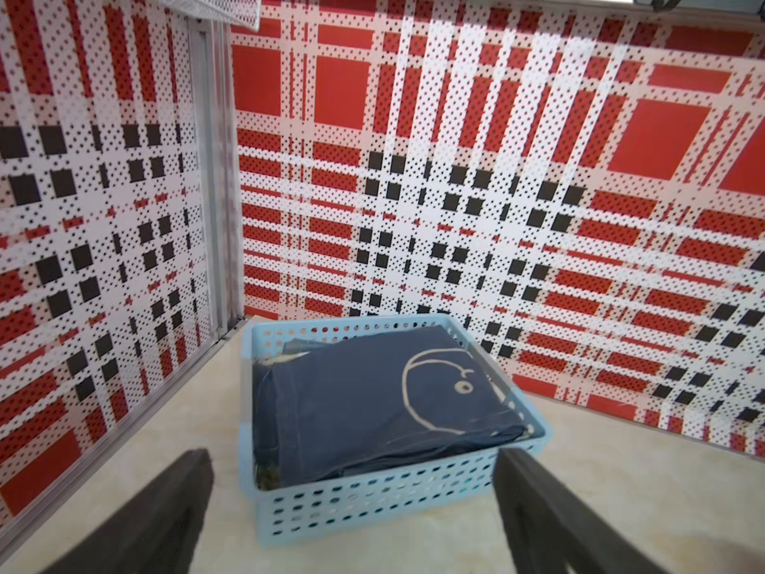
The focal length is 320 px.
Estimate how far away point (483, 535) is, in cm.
30.2
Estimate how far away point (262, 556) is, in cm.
26.6
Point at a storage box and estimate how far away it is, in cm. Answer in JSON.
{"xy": [306, 511], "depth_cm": 25.3}
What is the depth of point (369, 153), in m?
0.423
